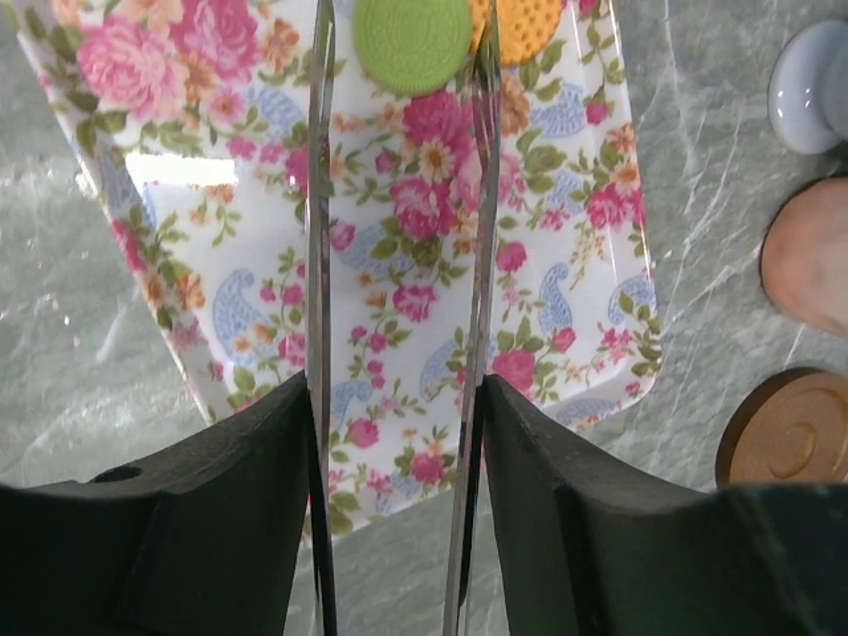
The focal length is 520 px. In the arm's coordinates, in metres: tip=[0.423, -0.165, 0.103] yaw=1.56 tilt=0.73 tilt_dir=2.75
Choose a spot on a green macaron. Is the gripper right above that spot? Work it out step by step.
Green macaron: at (412, 40)
Spot straight below the gripper: (350, 322)
Gap right in the picture ≈ 0.025 m
Gap up in the picture ≈ 0.112 m
Picture right, in the arm's axes = (cos(yaw), sin(yaw)) = (cos(1.56), sin(1.56)) = (0.011, 1.000)
Picture up, in the arm's axes = (-sin(yaw), cos(yaw)) = (-1.000, 0.011)
Move = gap right × picture right + gap up × picture up = 0.025 × (0.011, 1.000) + 0.112 × (-1.000, 0.011) = (-0.112, 0.026) m
Target = tip + move = (0.423, -0.165) + (-0.112, 0.026) = (0.311, -0.139) m
Length of the move = √((-0.112)² + 0.026²) = 0.115 m
Lined up (within 0.02 m)? 0.115 ≥ 0.02, so no
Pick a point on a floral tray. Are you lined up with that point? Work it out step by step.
Floral tray: at (187, 199)
Spot straight below the gripper: (350, 322)
Gap right in the picture ≈ -0.062 m
Gap up in the picture ≈ 0.052 m
Picture right, in the arm's axes = (cos(yaw), sin(yaw)) = (cos(1.56), sin(1.56)) = (0.011, 1.000)
Picture up, in the arm's axes = (-sin(yaw), cos(yaw)) = (-1.000, 0.011)
Move = gap right × picture right + gap up × picture up = -0.062 × (0.011, 1.000) + 0.052 × (-1.000, 0.011) = (-0.053, -0.061) m
Target = tip + move = (0.423, -0.165) + (-0.053, -0.061) = (0.370, -0.226) m
Length of the move = √((-0.053)² + (-0.061)²) = 0.081 m
Lined up (within 0.02 m)? 0.081 ≥ 0.02, so no
